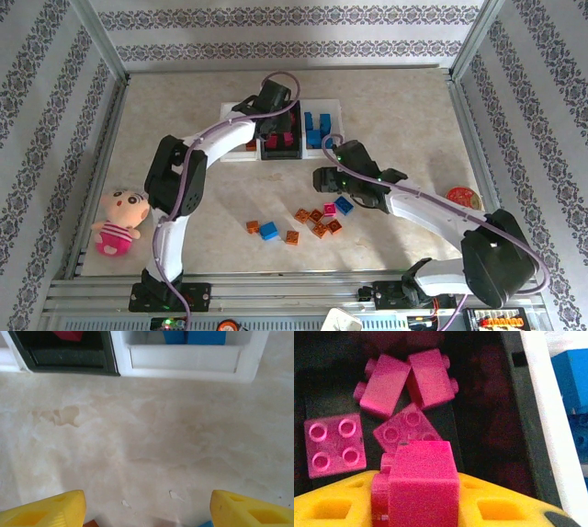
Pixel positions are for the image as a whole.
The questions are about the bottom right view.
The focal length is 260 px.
Prompt: What is the separation between the fingertips and the pink brick at x=419, y=494?
Response: 0.031 meters

